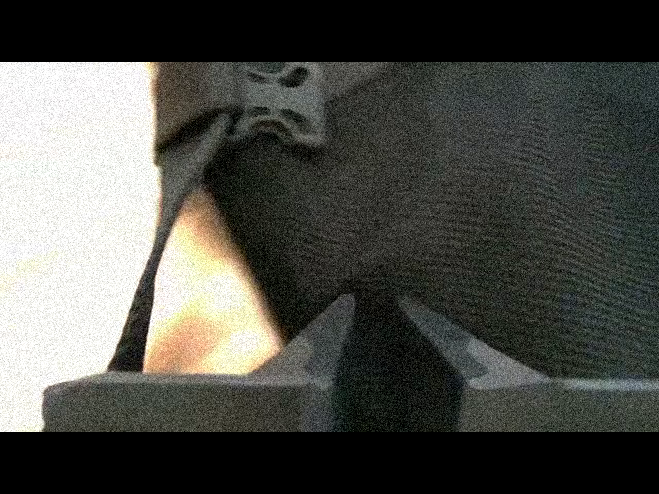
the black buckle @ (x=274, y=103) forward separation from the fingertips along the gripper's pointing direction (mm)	36
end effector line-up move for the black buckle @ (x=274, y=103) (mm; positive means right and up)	(-31, 64)
